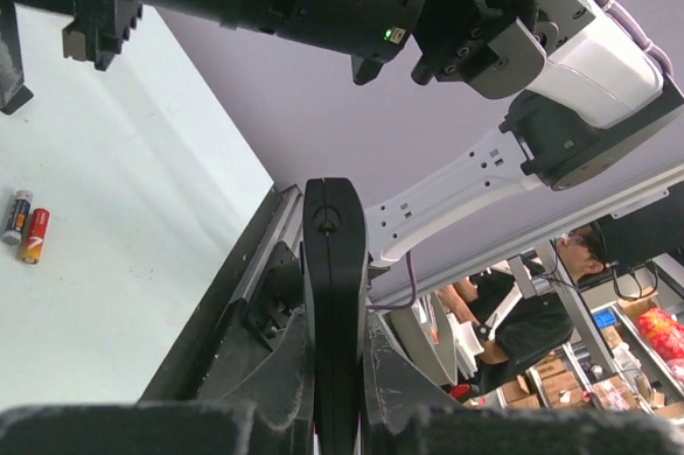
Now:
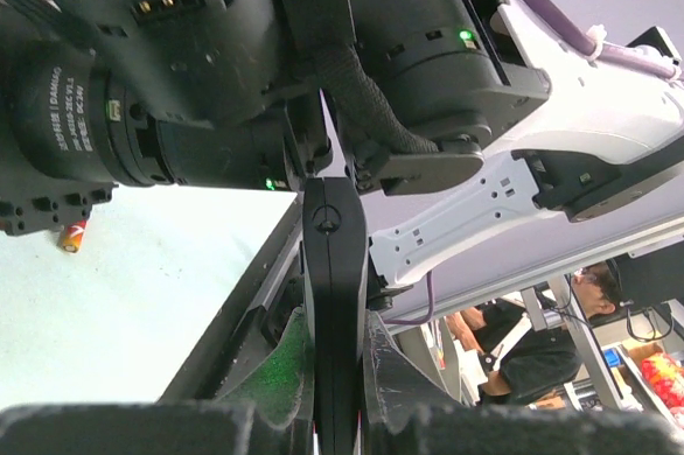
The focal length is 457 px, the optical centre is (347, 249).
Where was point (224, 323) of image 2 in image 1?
[204, 319]
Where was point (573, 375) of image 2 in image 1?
[568, 336]
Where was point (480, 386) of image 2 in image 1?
[477, 356]
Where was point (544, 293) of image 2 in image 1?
[532, 260]
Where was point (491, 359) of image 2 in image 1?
[486, 330]
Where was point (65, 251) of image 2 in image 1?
[25, 263]
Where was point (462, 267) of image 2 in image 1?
[447, 241]
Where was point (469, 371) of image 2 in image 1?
[465, 342]
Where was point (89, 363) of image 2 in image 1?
[60, 373]
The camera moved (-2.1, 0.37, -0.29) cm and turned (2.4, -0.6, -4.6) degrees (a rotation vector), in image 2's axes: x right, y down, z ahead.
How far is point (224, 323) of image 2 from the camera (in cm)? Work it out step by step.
In image 1: (204, 319)
Lens distortion: small
With the camera's turn undone = (204, 319) rotated by (-2.4, 0.6, 4.6) degrees = (202, 327)
Parallax in x = 202 - 224 = -22 px
Pixels from centre = 202 - 347 = -145 px
Depth = (focal length · move right - pixels from centre · move ahead) / parallax = (457 · (-2.1) - (-145) · (-0.29)) / (-22) = (-959.7 - 42.05) / (-22) = -1001.75 / (-22) = 45.5 cm
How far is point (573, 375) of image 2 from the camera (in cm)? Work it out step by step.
In image 1: (568, 336)
Lens distortion: small
With the camera's turn undone = (568, 336) rotated by (-2.4, 0.6, 4.6) degrees = (568, 374)
Parallax in x = 568 - 573 = -5 px, too small to triangulate
Estimated depth ≈ 147.9 cm
